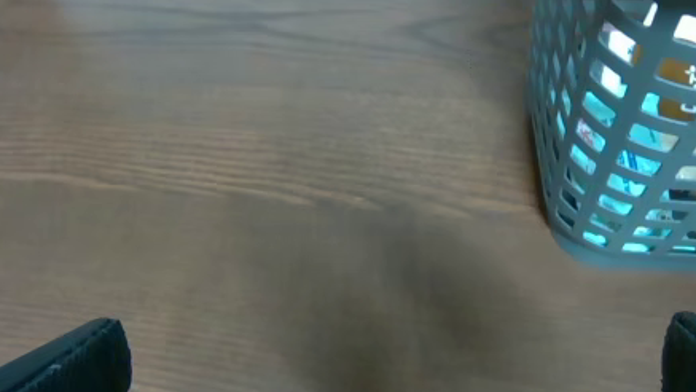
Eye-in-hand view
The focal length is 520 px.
Does the surface at <180, 376> lie beyond 20 cm of the camera?
Yes.
Does the surface at <201, 222> lie beyond 90 cm of the camera?
No.
Does the surface at <527, 37> lie beyond 33 cm of the camera?
Yes.
